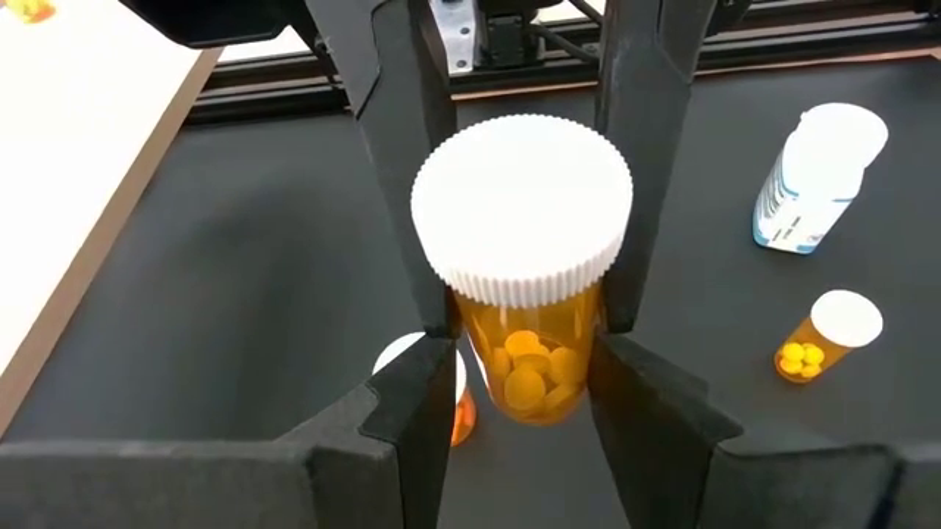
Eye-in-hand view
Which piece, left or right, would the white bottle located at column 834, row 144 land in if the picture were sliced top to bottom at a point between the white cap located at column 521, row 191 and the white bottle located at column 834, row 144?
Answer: right
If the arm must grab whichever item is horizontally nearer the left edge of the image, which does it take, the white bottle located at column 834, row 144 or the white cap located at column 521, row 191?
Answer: the white cap
